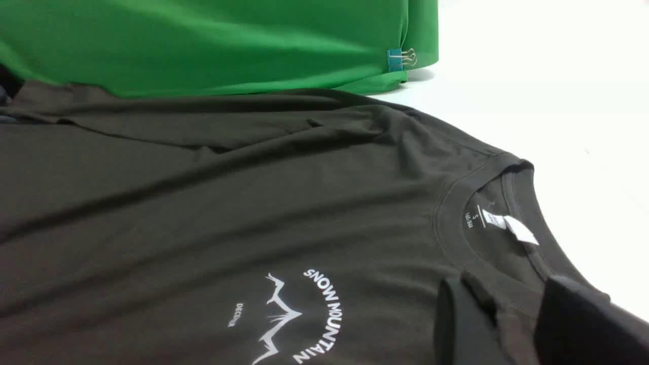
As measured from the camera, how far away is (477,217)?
384mm

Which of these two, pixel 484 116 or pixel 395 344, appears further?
pixel 484 116

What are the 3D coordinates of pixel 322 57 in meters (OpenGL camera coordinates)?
(-0.016, 0.188, -0.650)

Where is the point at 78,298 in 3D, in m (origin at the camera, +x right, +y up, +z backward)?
(-0.185, -0.078, -0.334)

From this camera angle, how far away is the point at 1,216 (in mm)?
421

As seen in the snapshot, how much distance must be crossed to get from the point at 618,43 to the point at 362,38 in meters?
0.406

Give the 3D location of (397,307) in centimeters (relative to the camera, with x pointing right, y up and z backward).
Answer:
(4.3, -7.9, -31.1)

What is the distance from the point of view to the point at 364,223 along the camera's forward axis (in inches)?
15.42

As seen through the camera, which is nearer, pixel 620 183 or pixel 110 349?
pixel 110 349

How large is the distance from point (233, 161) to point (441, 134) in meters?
0.231

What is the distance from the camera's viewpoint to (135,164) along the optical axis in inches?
19.48

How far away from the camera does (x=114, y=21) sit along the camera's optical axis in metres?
0.616

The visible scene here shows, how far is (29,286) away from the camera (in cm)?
34.6

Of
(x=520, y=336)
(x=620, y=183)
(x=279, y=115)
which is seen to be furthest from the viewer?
(x=279, y=115)

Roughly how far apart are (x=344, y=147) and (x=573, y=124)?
0.255m

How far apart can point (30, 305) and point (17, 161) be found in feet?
0.821

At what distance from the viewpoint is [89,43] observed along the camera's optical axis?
24.95 inches

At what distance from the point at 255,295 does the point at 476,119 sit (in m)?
0.345

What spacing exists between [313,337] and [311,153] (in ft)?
0.814

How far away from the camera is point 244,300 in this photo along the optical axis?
0.326m

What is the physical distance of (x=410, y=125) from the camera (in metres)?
0.529

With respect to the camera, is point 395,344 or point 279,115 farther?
point 279,115

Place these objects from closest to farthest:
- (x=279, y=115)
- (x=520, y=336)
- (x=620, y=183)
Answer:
(x=520, y=336) → (x=620, y=183) → (x=279, y=115)
